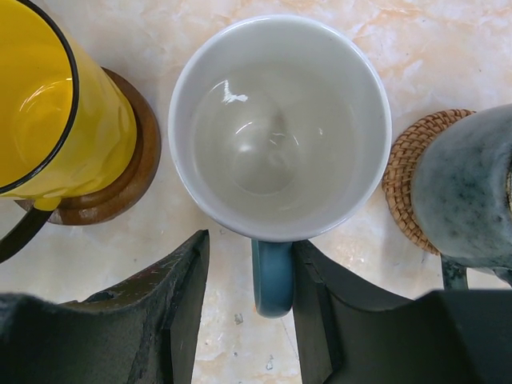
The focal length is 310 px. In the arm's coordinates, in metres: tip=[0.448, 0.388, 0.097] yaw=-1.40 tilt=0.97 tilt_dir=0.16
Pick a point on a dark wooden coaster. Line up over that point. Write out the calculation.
Dark wooden coaster: at (98, 207)
Going straight down, the gripper lands at: (248, 237)
Error right in the image ~ -0.100 m
Error up in the image ~ 0.017 m
Image right, in the arm's axes = (cos(yaw), sin(yaw)) = (cos(-1.40), sin(-1.40)) = (0.170, -0.985)
Image up, in the arm's axes = (-sin(yaw), cos(yaw)) = (0.985, 0.170)
Move = error right * image right + error up * image up = -0.100 * (0.170, -0.985) + 0.017 * (0.985, 0.170) = (0.000, 0.101) m
Goal = tip + move = (0.448, 0.388) + (0.000, 0.101) = (0.448, 0.489) m
Length of the move = sqrt(0.000**2 + 0.101**2) = 0.101 m
Lined up before the move (within 0.02 m)? 0.101 >= 0.02, so no
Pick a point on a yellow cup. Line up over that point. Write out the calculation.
Yellow cup: at (68, 128)
Going straight down, the gripper lands at: (248, 237)
Error right in the image ~ -0.074 m
Error up in the image ~ 0.044 m
Image right, in the arm's axes = (cos(yaw), sin(yaw)) = (cos(-1.40), sin(-1.40)) = (0.170, -0.985)
Image up, in the arm's axes = (-sin(yaw), cos(yaw)) = (0.985, 0.170)
Move = error right * image right + error up * image up = -0.074 * (0.170, -0.985) + 0.044 * (0.985, 0.170) = (0.031, 0.080) m
Goal = tip + move = (0.448, 0.388) + (0.031, 0.080) = (0.479, 0.468) m
Length of the move = sqrt(0.031**2 + 0.080**2) = 0.086 m
Lined up before the move (within 0.02 m)? 0.086 >= 0.02, so no
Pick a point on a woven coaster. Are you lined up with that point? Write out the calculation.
Woven coaster: at (411, 143)
Going straight down, the gripper lands at: (248, 237)
Error right in the image ~ 0.117 m
Error up in the image ~ 0.064 m
Image right, in the arm's axes = (cos(yaw), sin(yaw)) = (cos(-1.40), sin(-1.40)) = (0.170, -0.985)
Image up, in the arm's axes = (-sin(yaw), cos(yaw)) = (0.985, 0.170)
Move = error right * image right + error up * image up = 0.117 * (0.170, -0.985) + 0.064 * (0.985, 0.170) = (0.083, -0.104) m
Goal = tip + move = (0.448, 0.388) + (0.083, -0.104) = (0.531, 0.284) m
Length of the move = sqrt(0.083**2 + (-0.104)**2) = 0.133 m
Lined up (within 0.02 m)? 0.133 >= 0.02, so no
